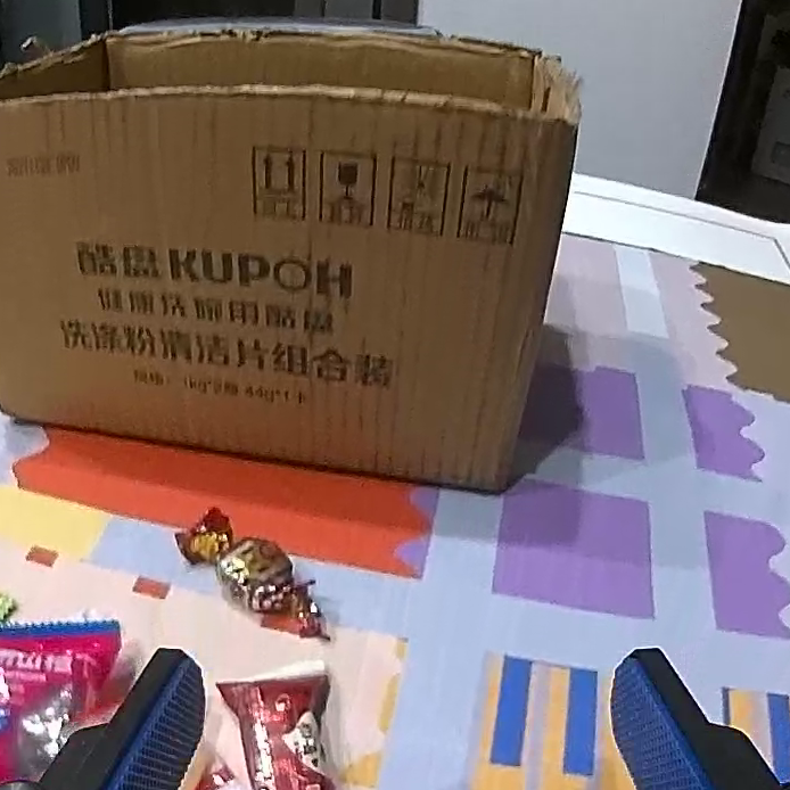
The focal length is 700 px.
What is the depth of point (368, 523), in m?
0.272
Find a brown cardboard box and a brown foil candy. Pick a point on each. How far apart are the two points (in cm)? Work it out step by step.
Brown cardboard box: at (241, 240), depth ≈ 21.7 cm
Brown foil candy: at (255, 569), depth ≈ 23.1 cm
Gap across the image ≈ 10.8 cm
Depth gap = 23.1 − 21.7 = 1.4 cm
Total distance = √(gap across the image² + depth gap²) = √(10.8² + 1.4²) = 10.9 cm
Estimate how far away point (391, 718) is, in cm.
21.3
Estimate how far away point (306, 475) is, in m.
0.288
